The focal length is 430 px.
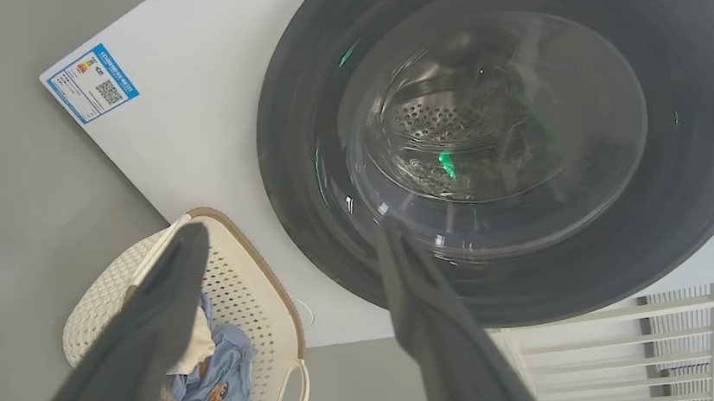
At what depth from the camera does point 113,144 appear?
503 mm

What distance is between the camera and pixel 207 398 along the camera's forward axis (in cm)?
52.3

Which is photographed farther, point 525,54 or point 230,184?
point 230,184

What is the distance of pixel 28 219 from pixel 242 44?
305 millimetres

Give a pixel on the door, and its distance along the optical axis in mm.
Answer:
(304,116), 422 mm

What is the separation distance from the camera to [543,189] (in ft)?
1.726

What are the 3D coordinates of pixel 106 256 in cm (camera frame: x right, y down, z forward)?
(-31.5, 7.3, 51.3)

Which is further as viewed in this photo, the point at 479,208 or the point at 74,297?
the point at 479,208

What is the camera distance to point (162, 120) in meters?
0.473

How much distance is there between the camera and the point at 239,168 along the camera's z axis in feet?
1.672

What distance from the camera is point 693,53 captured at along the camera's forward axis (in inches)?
13.95

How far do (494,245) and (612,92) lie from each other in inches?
8.70

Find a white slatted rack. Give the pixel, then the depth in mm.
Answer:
[615, 374], 2007 mm

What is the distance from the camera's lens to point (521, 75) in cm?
45.0

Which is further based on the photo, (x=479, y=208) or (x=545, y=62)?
(x=479, y=208)

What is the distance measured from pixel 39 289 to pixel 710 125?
26.13 inches

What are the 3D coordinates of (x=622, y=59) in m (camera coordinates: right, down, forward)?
(0.234, -0.125, 0.391)

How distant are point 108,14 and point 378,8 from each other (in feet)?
1.607

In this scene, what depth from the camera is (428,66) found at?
446mm
